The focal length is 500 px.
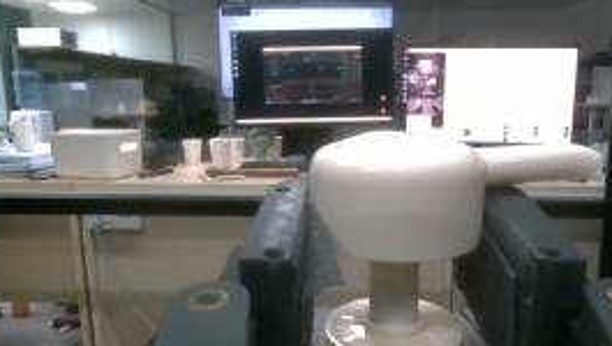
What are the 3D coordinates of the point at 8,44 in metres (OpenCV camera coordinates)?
(-2.820, -1.219, 5.014)

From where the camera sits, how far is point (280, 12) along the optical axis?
3.616 meters

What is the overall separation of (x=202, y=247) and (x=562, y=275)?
63.74 inches

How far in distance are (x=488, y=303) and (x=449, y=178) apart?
0.024m

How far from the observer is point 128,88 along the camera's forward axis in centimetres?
496.0

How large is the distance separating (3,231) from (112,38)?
3.712m

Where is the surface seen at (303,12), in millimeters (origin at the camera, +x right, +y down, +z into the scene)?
(-7, -1130, 3567)

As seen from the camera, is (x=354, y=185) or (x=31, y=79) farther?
(x=31, y=79)

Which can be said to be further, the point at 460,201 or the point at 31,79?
the point at 31,79

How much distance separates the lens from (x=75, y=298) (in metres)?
1.704

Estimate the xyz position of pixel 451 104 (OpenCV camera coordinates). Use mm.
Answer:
(500, -233, 1687)

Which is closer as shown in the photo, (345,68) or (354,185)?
(354,185)

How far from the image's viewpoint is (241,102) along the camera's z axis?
6.145 feet

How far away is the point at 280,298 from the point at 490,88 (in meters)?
1.714

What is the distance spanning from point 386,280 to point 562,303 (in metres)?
0.029

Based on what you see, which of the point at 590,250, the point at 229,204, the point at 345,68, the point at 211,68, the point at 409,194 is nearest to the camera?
the point at 409,194

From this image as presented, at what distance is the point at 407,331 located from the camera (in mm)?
90

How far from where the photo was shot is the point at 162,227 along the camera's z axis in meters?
1.638

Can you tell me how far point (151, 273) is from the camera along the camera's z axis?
1.672m

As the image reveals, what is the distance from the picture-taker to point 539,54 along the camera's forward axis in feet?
5.195

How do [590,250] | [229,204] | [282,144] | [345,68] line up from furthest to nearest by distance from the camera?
[282,144]
[345,68]
[590,250]
[229,204]

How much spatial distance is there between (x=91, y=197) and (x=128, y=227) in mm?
569

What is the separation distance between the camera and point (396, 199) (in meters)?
0.079
